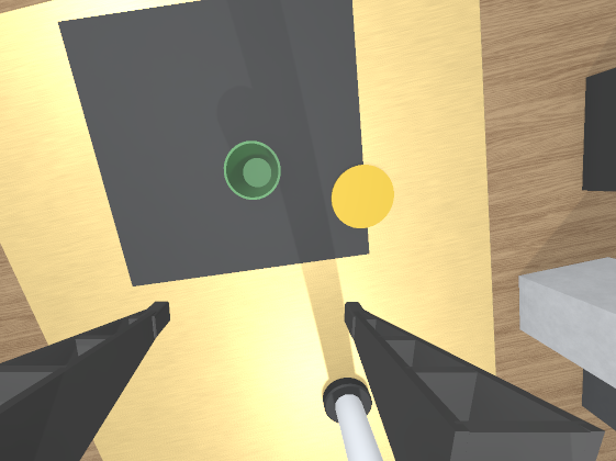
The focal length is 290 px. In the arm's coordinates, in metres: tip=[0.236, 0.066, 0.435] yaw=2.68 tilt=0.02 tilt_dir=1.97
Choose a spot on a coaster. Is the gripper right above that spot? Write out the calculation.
Coaster: at (362, 195)
Where the gripper would land: (272, 214)
Error right in the image ~ 0.144 m
Error up in the image ~ 0.030 m
Image right, in the arm's axes = (cos(yaw), sin(yaw)) = (cos(2.68), sin(2.68)) = (-0.895, 0.445)
Image up, in the arm's axes = (-sin(yaw), cos(yaw)) = (-0.445, -0.895)
Move = error right * image right + error up * image up = 0.144 * (-0.895, 0.445) + 0.030 * (-0.445, -0.895) = (-0.142, 0.037) m
New position = tip + move = (0.236, 0.066) + (-0.142, 0.037) = (0.094, 0.103) m
Distance to move = sqrt((-0.142)**2 + 0.037**2) = 0.147 m
Lined up (within 0.02 m)? 0.147 >= 0.02, so no
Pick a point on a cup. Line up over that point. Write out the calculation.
Cup: at (252, 170)
Where the gripper would land: (272, 214)
Error right in the image ~ -0.031 m
Error up in the image ~ 0.067 m
Image right, in the arm's axes = (cos(yaw), sin(yaw)) = (cos(2.68), sin(2.68)) = (-0.895, 0.445)
Image up, in the arm's axes = (-sin(yaw), cos(yaw)) = (-0.445, -0.895)
Move = error right * image right + error up * image up = -0.031 * (-0.895, 0.445) + 0.067 * (-0.445, -0.895) = (-0.002, -0.074) m
New position = tip + move = (0.236, 0.066) + (-0.002, -0.074) = (0.234, -0.008) m
Distance to move = sqrt((-0.002)**2 + (-0.074)**2) = 0.074 m
Lined up before moving (within 0.02 m)? 0.074 >= 0.02, so no
